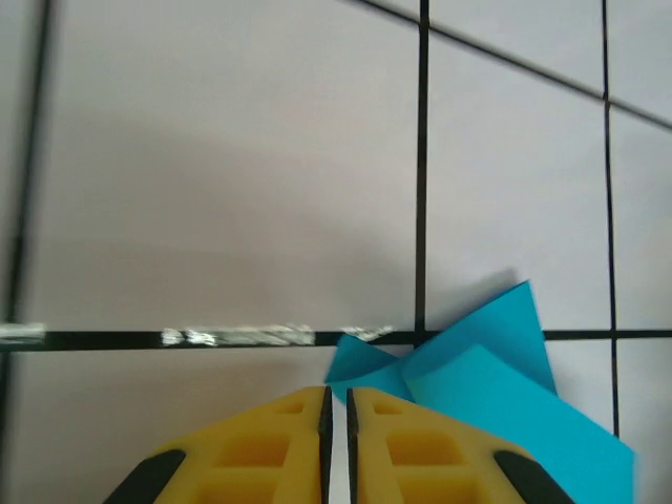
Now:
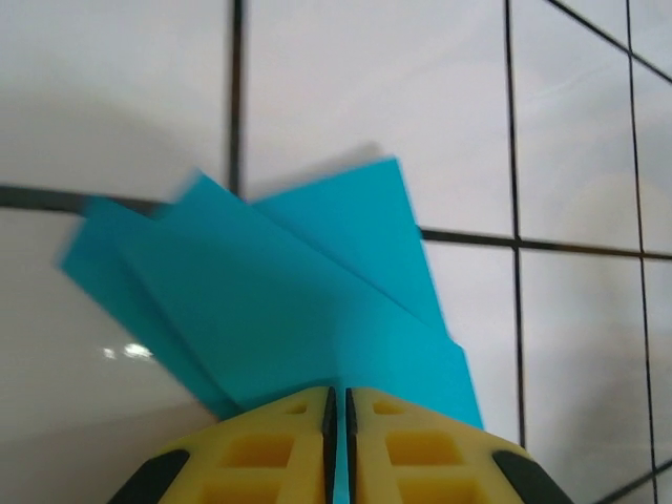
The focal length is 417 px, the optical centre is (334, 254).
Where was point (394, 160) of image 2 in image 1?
[527, 285]
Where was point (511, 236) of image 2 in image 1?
[610, 329]
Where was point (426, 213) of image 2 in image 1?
[547, 319]
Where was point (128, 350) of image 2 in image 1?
hidden
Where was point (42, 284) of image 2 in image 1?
hidden
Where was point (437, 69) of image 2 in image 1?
[555, 202]
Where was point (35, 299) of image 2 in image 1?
hidden
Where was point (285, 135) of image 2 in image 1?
[457, 275]
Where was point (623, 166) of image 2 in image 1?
out of view
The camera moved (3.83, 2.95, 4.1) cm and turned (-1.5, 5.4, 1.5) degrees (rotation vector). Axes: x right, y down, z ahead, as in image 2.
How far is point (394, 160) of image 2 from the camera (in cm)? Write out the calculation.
In image 1: (527, 285)
Lens distortion: small
With the camera's turn undone = (527, 285) rotated by (1.5, -5.4, -1.5) degrees = (481, 269)
Shift in y = 269 − 160 = 109 px
Pixels from centre = 269 − 254 = 15 px
Depth = (focal length × move down − pixels from centre × move ahead) ÷ shift = (417 × 2.95 − 15 × 4.1) ÷ 109 = (1230.15 − 61.5) ÷ 109 = 1168.65 ÷ 109 = 10.7 cm
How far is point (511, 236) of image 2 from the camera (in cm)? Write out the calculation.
In image 1: (610, 329)
Lens distortion: small
With the camera's turn undone = (610, 329) rotated by (1.5, -5.4, -1.5) degrees = (557, 308)
Shift in y = 308 − 236 = 72 px
Pixels from centre = 308 − 254 = 54 px
Depth = (focal length × move down − pixels from centre × move ahead) ÷ shift = (417 × 2.95 − 54 × 4.1) ÷ 72 = (1230.15 − 221.4) ÷ 72 = 1008.75 ÷ 72 = 14.0 cm
